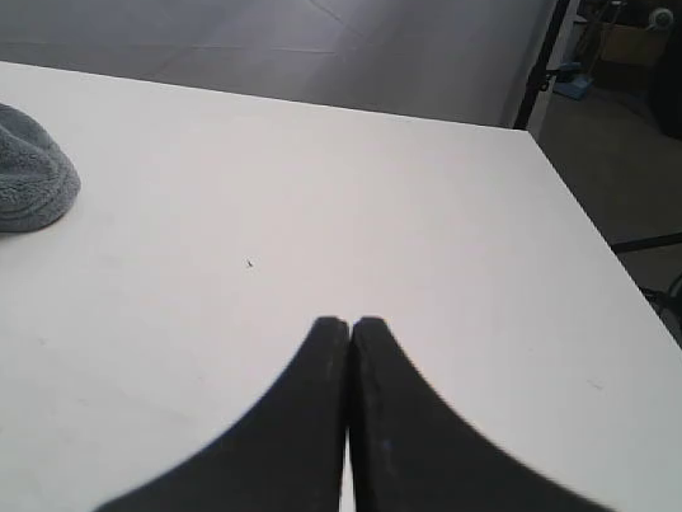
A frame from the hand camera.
the point at (581, 363) depth from viewpoint (m): 0.41
closest to lens, the point at (133, 50) or the point at (487, 151): point at (487, 151)
deeper object, the point at (66, 273) vs the point at (126, 149): point at (126, 149)
